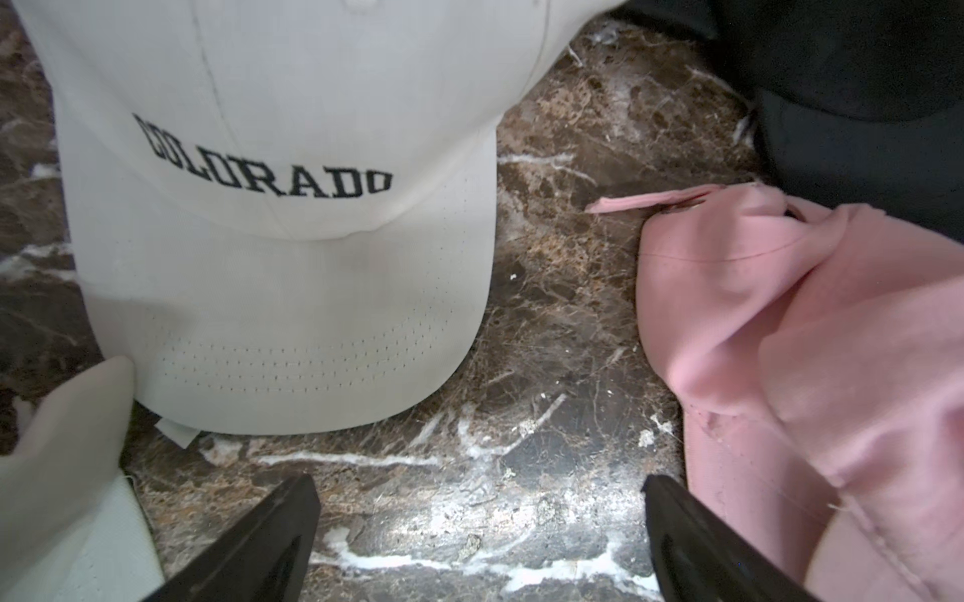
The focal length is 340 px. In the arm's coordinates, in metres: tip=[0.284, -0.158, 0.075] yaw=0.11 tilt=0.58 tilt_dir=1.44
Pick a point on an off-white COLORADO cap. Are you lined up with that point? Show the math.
Off-white COLORADO cap: at (287, 156)
Spot straight below the gripper: (457, 425)
Error right in the image ≈ -0.053 m
Error up in the image ≈ 0.087 m
Image right, in the arm's axes = (cos(yaw), sin(yaw)) = (cos(0.11), sin(0.11)) = (0.994, 0.110)
Image up, in the arm's axes = (-sin(yaw), cos(yaw)) = (-0.110, 0.994)
Move = error right * image right + error up * image up = -0.053 * (0.994, 0.110) + 0.087 * (-0.110, 0.994) = (-0.062, 0.081) m
Goal = tip + move = (0.284, -0.158) + (-0.062, 0.081) = (0.222, -0.077) m
Distance to move = sqrt((-0.062)^2 + 0.081^2) = 0.102 m
Lined up (within 0.02 m)? 0.102 >= 0.02, so no
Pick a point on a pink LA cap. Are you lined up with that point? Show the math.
Pink LA cap: at (783, 338)
Spot straight below the gripper: (457, 425)
Error right in the image ≈ 0.114 m
Error up in the image ≈ 0.039 m
Image right, in the arm's axes = (cos(yaw), sin(yaw)) = (cos(0.11), sin(0.11)) = (0.994, 0.110)
Image up, in the arm's axes = (-sin(yaw), cos(yaw)) = (-0.110, 0.994)
Move = error right * image right + error up * image up = 0.114 * (0.994, 0.110) + 0.039 * (-0.110, 0.994) = (0.109, 0.051) m
Goal = tip + move = (0.284, -0.158) + (0.109, 0.051) = (0.393, -0.107) m
Distance to move = sqrt(0.109^2 + 0.051^2) = 0.120 m
Lined up (within 0.02 m)? 0.120 >= 0.02, so no
